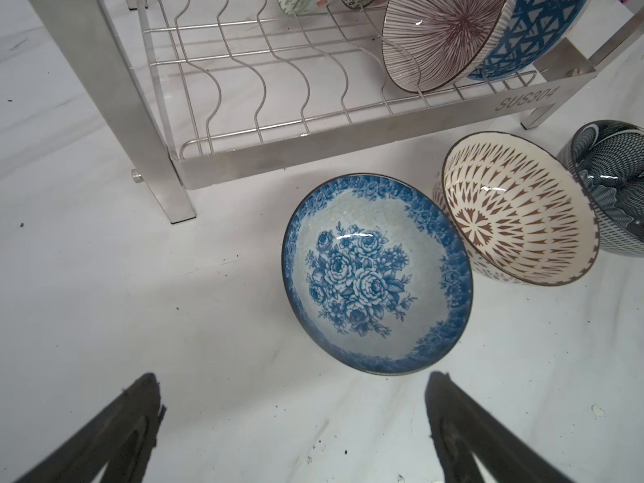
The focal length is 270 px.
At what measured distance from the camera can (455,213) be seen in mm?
248

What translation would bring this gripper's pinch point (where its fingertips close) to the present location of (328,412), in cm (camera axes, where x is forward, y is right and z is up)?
(9.2, 1.4, -5.9)

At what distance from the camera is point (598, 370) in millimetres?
238

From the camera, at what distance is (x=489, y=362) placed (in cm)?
22.3

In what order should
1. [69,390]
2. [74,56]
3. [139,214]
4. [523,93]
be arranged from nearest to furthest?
1. [74,56]
2. [69,390]
3. [139,214]
4. [523,93]

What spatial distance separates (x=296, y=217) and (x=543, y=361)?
22.2 centimetres

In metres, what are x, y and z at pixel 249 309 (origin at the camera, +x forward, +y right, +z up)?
(0.198, -0.055, -0.047)

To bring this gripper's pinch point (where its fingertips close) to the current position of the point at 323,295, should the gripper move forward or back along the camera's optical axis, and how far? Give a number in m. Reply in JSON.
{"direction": "forward", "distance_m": 0.106}

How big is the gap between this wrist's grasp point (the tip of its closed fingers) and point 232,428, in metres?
0.110

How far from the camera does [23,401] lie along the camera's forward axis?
15.1cm

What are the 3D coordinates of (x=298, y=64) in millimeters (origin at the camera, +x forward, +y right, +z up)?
(293, -27, 183)

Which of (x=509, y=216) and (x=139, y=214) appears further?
(x=509, y=216)

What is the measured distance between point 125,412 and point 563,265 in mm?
260

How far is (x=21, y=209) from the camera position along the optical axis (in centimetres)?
18.7

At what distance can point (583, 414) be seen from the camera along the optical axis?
22.3 cm

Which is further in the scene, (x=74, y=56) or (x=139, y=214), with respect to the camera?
(x=139, y=214)

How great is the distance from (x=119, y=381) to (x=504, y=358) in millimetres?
277

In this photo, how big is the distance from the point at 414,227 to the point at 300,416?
14.5 cm

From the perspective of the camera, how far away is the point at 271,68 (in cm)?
28.3

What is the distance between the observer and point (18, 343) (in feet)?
0.524

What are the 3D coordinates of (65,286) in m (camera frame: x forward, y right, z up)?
(0.176, -0.184, -0.030)

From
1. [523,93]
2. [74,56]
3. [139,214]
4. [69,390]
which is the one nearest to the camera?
[74,56]

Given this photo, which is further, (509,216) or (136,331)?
(509,216)

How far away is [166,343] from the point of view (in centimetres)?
17.8

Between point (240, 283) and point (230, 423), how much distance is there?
0.086 m

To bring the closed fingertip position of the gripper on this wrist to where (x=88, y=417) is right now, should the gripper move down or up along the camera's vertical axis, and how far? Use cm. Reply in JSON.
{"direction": "down", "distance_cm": 5.4}

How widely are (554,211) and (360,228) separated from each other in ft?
0.501
